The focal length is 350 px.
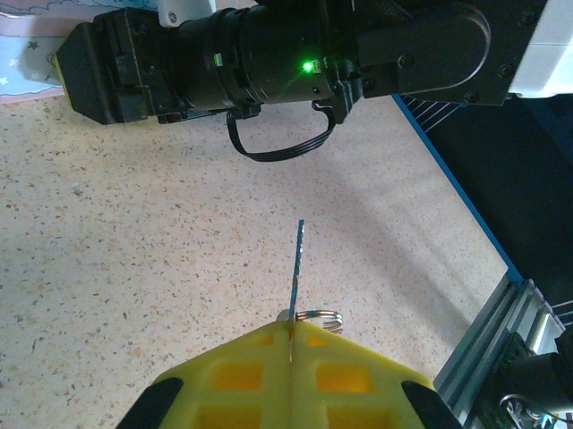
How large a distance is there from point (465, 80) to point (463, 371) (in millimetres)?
376

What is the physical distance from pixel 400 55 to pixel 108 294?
215mm

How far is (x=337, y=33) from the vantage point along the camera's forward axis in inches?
6.42

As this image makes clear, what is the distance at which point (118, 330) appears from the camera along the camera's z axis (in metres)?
0.215

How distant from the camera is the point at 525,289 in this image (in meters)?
0.650

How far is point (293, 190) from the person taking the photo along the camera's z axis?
385mm

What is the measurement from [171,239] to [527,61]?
24.3cm

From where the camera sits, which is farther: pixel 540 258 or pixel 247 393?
pixel 540 258

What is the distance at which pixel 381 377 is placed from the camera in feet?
0.209

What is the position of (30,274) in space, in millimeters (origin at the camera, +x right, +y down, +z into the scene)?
(-150, 36, 202)

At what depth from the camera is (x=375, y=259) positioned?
41.2 cm

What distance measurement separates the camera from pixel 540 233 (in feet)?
2.162

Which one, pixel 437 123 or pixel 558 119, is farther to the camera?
pixel 437 123

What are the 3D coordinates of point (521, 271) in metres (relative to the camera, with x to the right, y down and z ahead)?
(0.471, 0.115, 0.691)

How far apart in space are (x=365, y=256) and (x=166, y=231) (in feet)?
0.759

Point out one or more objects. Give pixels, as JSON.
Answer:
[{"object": "key", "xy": [296, 264]}]

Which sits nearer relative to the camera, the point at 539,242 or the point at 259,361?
the point at 259,361

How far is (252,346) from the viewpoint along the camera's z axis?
76 millimetres
